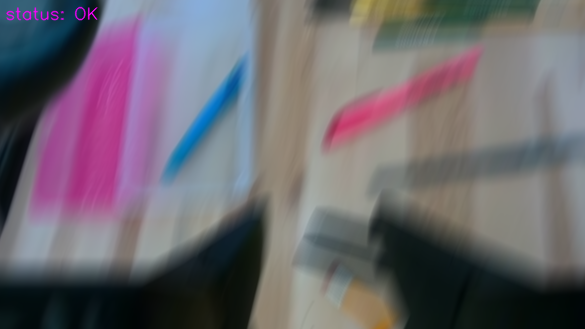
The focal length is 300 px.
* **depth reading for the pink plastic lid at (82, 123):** 37.1 centimeters
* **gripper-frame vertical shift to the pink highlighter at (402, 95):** 2.8 centimeters up
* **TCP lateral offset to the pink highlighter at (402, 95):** 8.0 centimeters right
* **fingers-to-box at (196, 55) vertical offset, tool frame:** 6.1 centimeters up
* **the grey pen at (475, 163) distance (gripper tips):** 17.2 centimeters
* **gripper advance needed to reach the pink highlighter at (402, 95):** 15.8 centimeters
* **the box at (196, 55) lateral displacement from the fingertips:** 12.4 centimeters left
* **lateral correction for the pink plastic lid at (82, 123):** 27.9 centimeters left
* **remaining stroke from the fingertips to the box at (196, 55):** 26.7 centimeters
